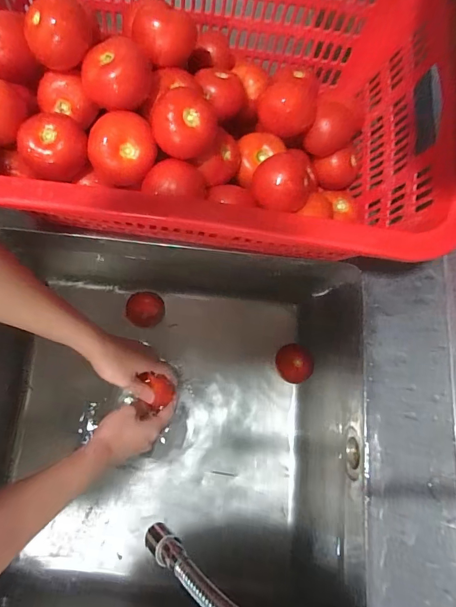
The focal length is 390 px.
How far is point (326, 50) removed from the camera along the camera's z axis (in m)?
0.54

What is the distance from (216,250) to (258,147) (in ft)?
0.47

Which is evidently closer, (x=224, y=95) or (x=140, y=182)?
(x=140, y=182)

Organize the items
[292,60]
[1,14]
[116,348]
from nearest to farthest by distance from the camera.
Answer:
[1,14], [116,348], [292,60]

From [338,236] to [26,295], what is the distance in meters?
0.31

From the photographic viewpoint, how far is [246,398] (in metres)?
0.70

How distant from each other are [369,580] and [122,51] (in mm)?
625

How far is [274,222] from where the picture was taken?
347mm

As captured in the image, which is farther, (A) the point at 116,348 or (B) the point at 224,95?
(A) the point at 116,348

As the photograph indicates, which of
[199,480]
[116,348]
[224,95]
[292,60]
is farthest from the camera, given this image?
[199,480]

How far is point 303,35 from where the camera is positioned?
0.52m

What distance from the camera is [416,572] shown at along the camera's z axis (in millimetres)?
476

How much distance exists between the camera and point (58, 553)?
61.6cm

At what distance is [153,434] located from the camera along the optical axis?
50.8 centimetres

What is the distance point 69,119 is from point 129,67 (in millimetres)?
76

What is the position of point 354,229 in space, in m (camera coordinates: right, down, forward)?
(0.110, -0.068, 0.366)

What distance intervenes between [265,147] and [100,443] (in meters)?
0.40

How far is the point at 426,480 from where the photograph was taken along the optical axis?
498mm

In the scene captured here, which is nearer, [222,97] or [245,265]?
[222,97]

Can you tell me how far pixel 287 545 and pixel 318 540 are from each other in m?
0.05

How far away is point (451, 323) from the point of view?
54.2 cm

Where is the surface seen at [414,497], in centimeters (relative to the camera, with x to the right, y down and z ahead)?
(21.1, 22.4, 49.3)

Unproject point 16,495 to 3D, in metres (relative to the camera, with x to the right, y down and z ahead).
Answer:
(-0.208, 0.184, 0.360)
